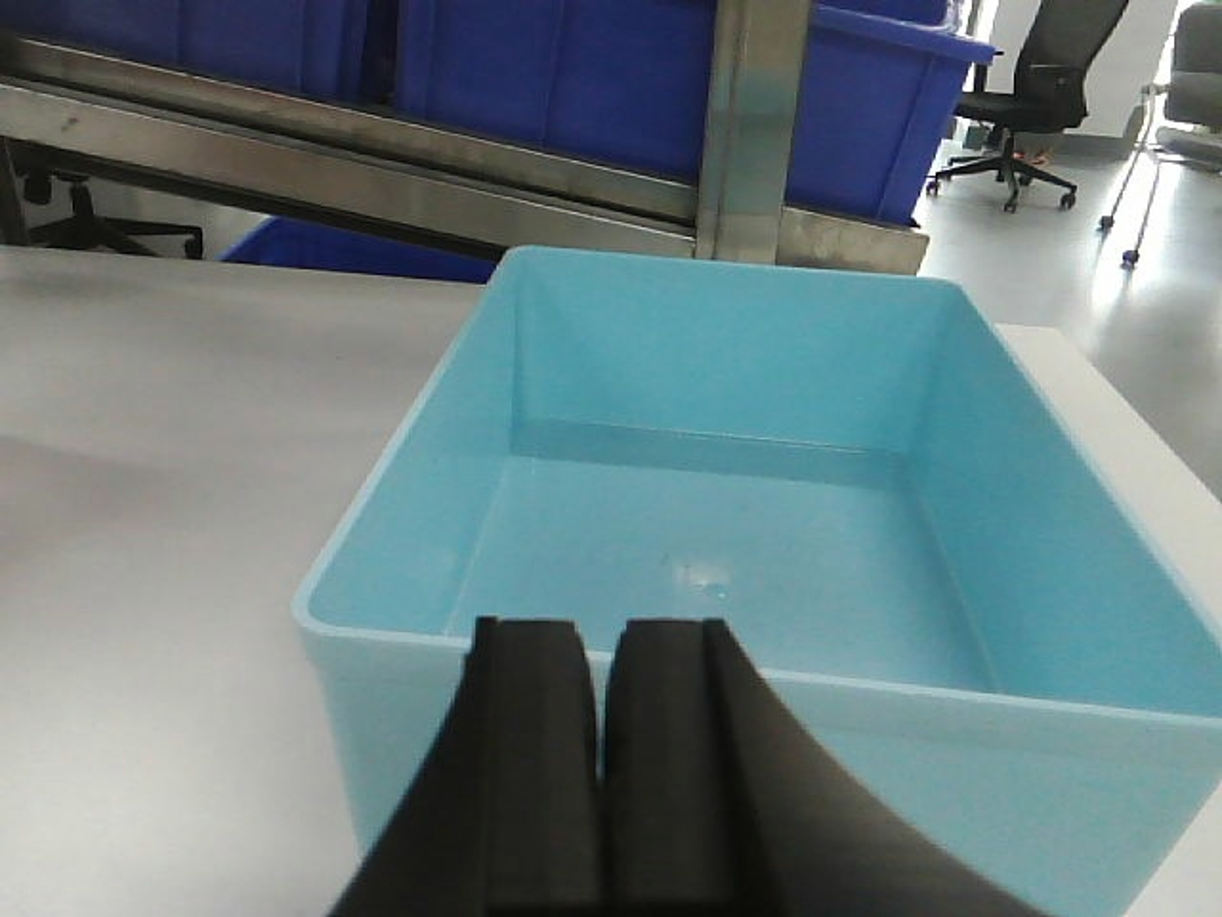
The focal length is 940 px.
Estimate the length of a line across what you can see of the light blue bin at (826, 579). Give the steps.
True size ≈ 23.0 cm
Opposite edges: (339, 529), (1205, 619)
Size in the image = √((1205 − 339)² + (619 − 529)²) = 871 px
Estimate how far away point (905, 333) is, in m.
0.507
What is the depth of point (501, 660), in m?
0.102
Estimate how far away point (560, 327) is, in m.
0.527
